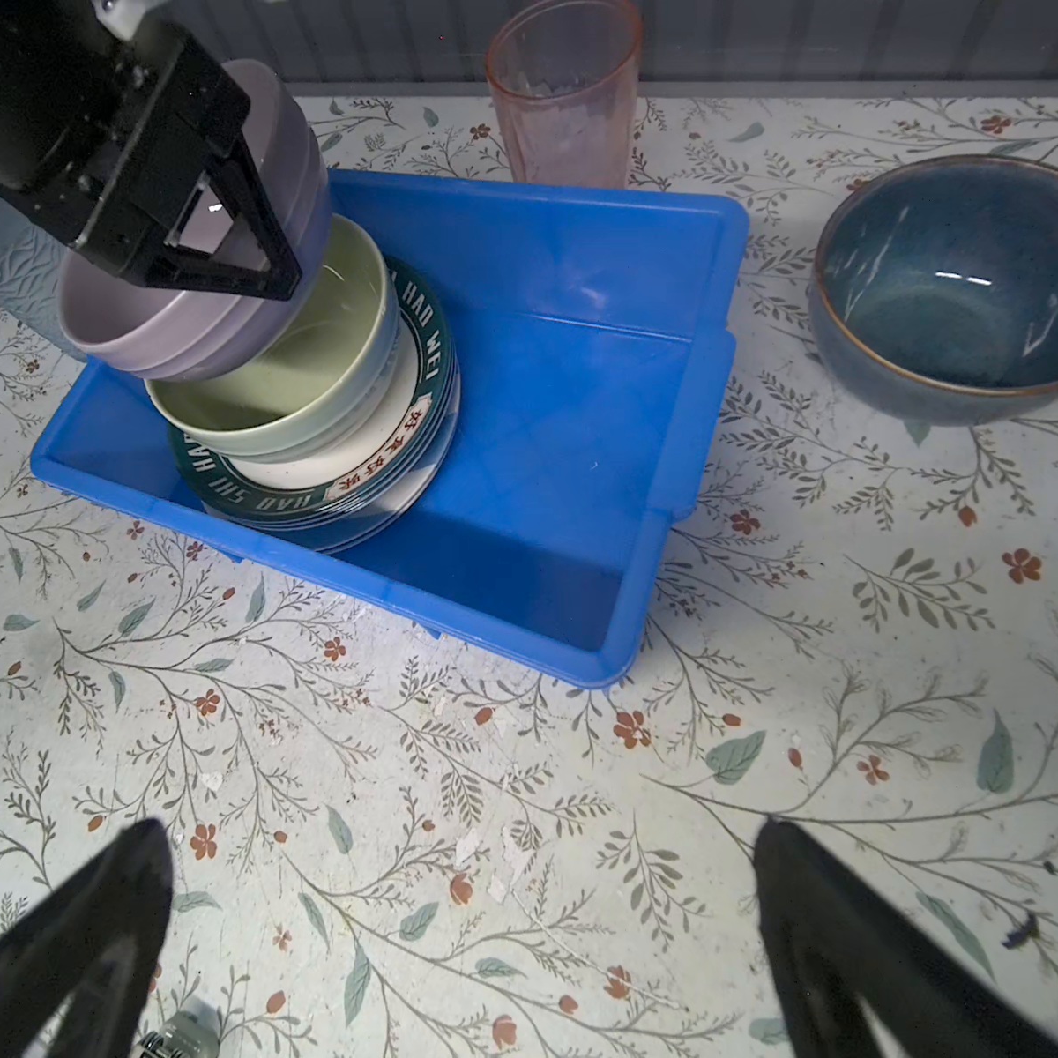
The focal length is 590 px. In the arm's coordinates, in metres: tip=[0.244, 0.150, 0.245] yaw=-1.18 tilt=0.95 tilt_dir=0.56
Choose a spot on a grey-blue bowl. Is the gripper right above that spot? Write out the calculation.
Grey-blue bowl: pixel (987, 270)
Spot straight below the gripper: (569, 837)
Error right in the picture ~ 0.262 m
Error up in the picture ~ 0.265 m
Picture right, in the arm's axes = (cos(yaw), sin(yaw)) = (cos(-1.18), sin(-1.18)) = (0.381, -0.925)
Picture up, in the arm's axes = (-sin(yaw), cos(yaw)) = (0.925, 0.381)
Move = error right * picture right + error up * picture up = 0.262 * (0.381, -0.925) + 0.265 * (0.925, 0.381) = (0.345, -0.141) m
New position = tip + move = (0.244, 0.150) + (0.345, -0.141) = (0.589, 0.009) m
Length of the move = sqrt(0.345**2 + (-0.141)**2) = 0.373 m
Lined up (within 0.02 m)? 0.373 >= 0.02, so no
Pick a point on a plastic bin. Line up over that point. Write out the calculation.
Plastic bin: pixel (582, 284)
Spot straight below the gripper: (569, 837)
Error right in the picture ~ 0.038 m
Error up in the picture ~ 0.295 m
Picture right, in the arm's axes = (cos(yaw), sin(yaw)) = (cos(-1.18), sin(-1.18)) = (0.381, -0.925)
Picture up, in the arm's axes = (-sin(yaw), cos(yaw)) = (0.925, 0.381)
Move = error right * picture right + error up * picture up = 0.038 * (0.381, -0.925) + 0.295 * (0.925, 0.381) = (0.287, 0.077) m
New position = tip + move = (0.244, 0.150) + (0.287, 0.077) = (0.531, 0.227) m
Length of the move = sqrt(0.287**2 + 0.077**2) = 0.297 m
Lined up to begin with (within 0.02 m)? 0.297 >= 0.02, so no
